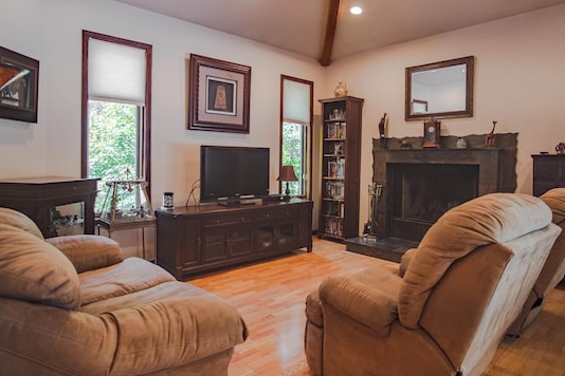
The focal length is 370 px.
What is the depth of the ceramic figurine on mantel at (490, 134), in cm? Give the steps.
Edges: (493, 120), (489, 146)
Physical size ≈ 32.0 cm
Size in the image = √((493 - 489)² + (146 - 120)²) = 26 px
Distance = focal length × physical size / size in the image = 370 × 32.0 / 26 = 455.4 cm
